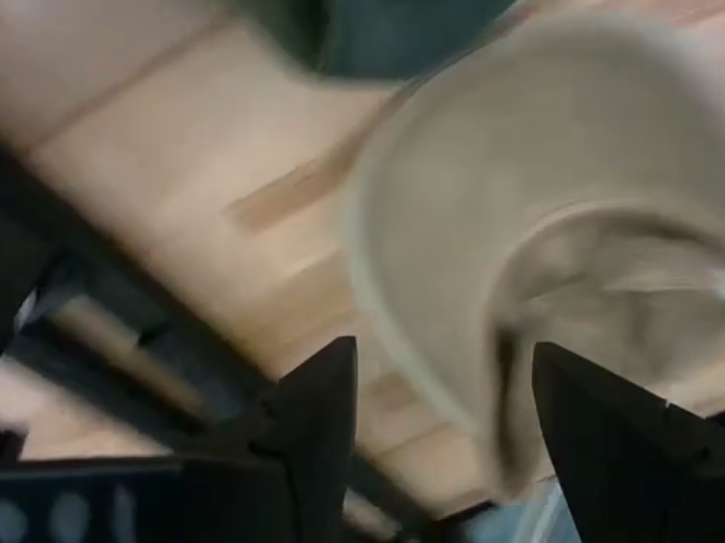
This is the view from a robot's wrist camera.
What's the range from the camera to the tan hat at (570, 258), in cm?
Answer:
~22.4 cm.
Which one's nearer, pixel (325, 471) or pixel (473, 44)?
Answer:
Pixel (325, 471).
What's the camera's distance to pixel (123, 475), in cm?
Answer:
~3.7 cm.
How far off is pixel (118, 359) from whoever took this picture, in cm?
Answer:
~23.7 cm.
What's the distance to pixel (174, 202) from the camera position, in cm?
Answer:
~19.7 cm.
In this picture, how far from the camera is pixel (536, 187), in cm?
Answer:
~20.2 cm.
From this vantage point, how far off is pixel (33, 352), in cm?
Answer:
~22.5 cm.
